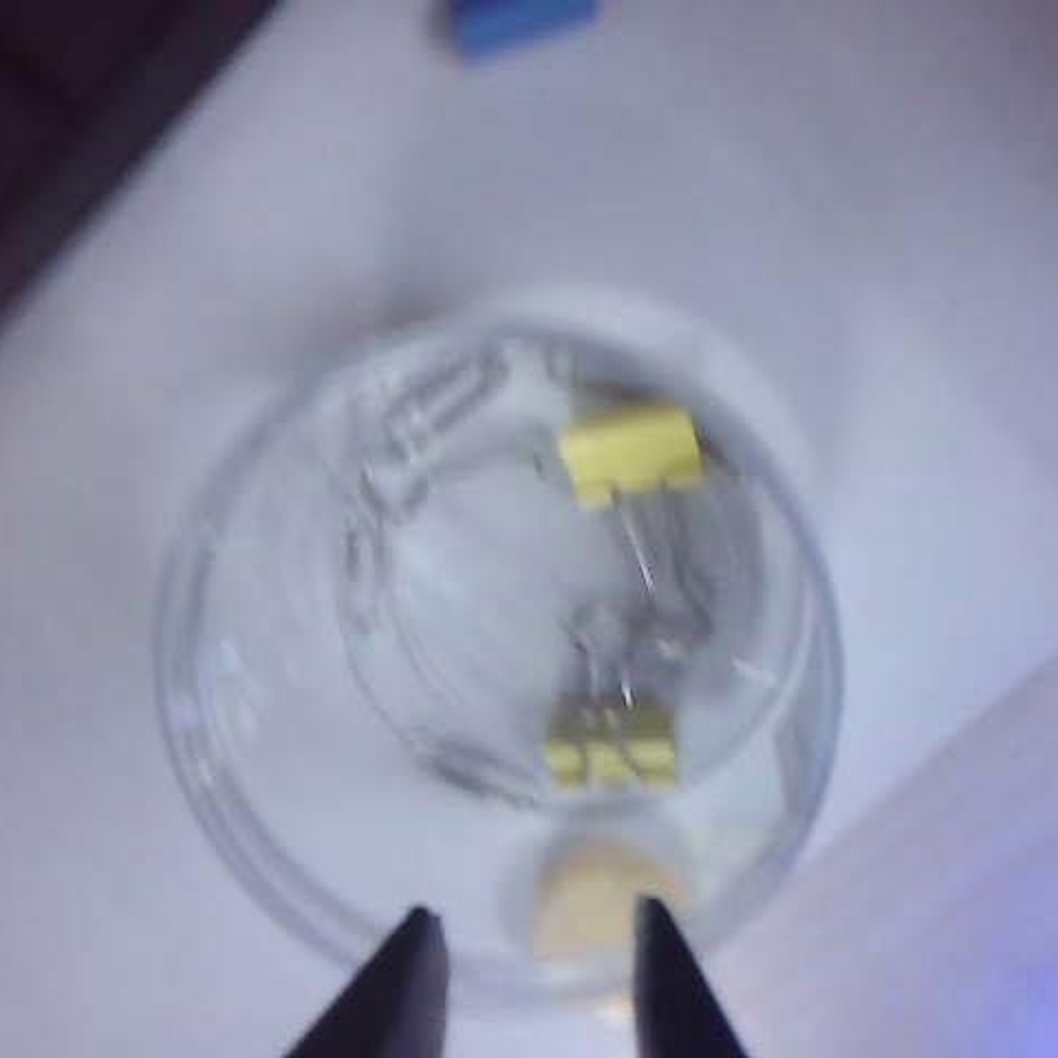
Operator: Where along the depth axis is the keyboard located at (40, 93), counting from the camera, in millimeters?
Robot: 173
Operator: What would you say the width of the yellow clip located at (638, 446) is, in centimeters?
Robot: 1.6
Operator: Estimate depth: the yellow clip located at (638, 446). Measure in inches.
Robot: 7.4
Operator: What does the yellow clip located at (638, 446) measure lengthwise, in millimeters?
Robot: 25
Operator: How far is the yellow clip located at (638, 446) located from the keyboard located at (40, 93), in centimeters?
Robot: 12.0
